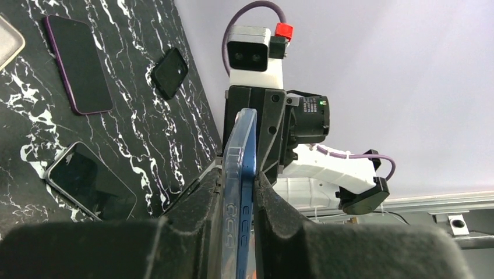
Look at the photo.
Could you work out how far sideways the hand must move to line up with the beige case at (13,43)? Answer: Estimate: 280mm to the left.
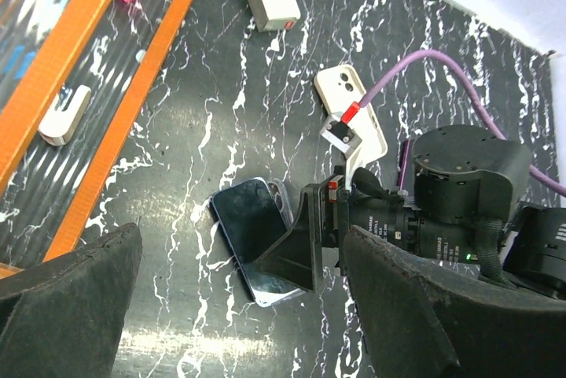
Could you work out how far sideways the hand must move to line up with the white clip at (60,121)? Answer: Estimate: 177mm to the left.
